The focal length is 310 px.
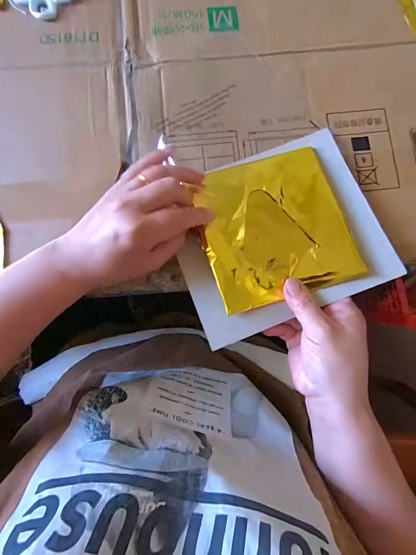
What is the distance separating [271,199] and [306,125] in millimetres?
98

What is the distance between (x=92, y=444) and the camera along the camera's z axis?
9.15 inches

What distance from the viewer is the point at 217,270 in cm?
28.1

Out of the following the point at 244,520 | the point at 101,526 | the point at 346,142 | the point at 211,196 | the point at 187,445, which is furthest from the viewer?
the point at 346,142

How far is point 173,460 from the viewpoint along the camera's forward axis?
22.7 centimetres

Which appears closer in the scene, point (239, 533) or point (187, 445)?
point (239, 533)

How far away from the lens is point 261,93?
1.046 feet

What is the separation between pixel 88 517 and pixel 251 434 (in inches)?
6.77

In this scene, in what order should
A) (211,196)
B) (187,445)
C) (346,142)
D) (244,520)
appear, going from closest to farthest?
(244,520)
(187,445)
(211,196)
(346,142)

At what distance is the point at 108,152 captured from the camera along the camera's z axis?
1.033ft

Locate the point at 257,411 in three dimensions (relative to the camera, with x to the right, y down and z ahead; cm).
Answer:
(5.3, 14.0, 34.6)

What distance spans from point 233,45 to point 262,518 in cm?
42.2

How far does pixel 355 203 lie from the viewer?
0.960 ft

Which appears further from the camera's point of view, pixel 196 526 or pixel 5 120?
pixel 5 120

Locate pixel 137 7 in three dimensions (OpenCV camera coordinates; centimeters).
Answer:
(-8.0, -30.9, 33.3)

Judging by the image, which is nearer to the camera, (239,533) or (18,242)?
(239,533)

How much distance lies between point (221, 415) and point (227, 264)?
0.511 feet

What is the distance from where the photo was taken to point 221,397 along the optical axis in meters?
0.350

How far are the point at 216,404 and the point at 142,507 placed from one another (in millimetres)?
149

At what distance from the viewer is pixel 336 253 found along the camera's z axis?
0.288 m

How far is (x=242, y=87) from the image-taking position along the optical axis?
0.318 metres

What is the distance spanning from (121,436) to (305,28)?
1.447ft

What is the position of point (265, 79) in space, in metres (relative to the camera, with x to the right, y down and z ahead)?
(0.063, -0.216, 0.321)
